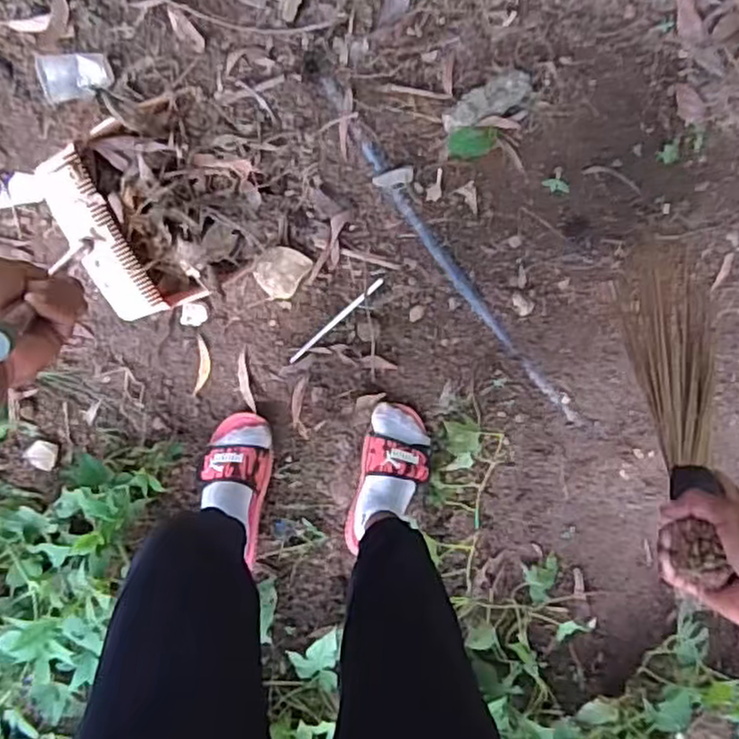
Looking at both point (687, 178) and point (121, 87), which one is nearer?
point (121, 87)

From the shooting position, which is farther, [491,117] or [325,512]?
[325,512]

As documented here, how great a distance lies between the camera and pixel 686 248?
46.16 inches

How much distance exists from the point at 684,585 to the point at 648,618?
2.780 ft

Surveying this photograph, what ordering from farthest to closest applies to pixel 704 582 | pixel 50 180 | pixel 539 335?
pixel 539 335
pixel 50 180
pixel 704 582

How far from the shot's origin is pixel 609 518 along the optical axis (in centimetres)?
130.5

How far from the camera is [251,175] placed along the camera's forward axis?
1.053m

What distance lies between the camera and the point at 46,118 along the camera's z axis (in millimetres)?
1042

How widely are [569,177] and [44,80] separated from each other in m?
0.800

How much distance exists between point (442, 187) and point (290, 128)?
252 mm

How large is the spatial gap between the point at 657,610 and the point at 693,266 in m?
0.633

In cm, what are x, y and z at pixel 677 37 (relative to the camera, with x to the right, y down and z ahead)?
(47.3, -51.0, 109.0)

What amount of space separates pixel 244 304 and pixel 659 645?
3.220ft

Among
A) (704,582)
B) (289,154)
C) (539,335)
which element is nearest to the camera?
(704,582)

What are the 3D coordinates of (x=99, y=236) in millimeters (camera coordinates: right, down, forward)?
(-372, -183, 979)

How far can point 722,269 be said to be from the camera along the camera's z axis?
122.6 centimetres

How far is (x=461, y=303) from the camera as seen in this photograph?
117.9cm

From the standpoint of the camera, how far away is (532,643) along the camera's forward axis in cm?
129.2

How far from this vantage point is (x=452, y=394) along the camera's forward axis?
3.944 feet

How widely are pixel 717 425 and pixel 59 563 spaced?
1140 millimetres

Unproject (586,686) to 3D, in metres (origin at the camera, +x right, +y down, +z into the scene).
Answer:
(0.405, 0.591, 1.320)

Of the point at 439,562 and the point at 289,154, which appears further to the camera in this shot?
the point at 439,562

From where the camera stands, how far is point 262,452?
1.117 metres
